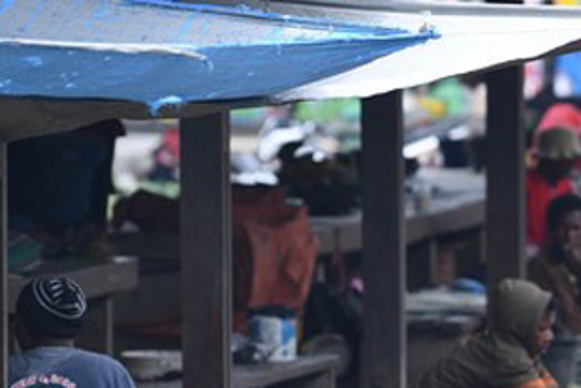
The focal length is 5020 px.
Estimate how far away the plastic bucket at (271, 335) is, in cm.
2375.0
